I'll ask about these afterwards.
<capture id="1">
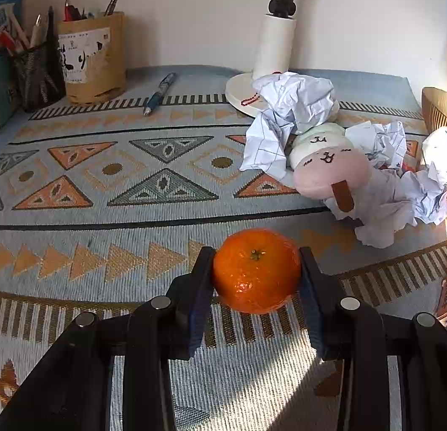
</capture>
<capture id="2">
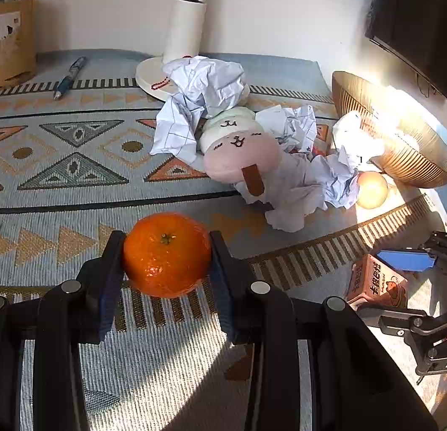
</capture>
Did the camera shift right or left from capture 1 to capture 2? Right
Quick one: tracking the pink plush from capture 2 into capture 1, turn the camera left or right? Right
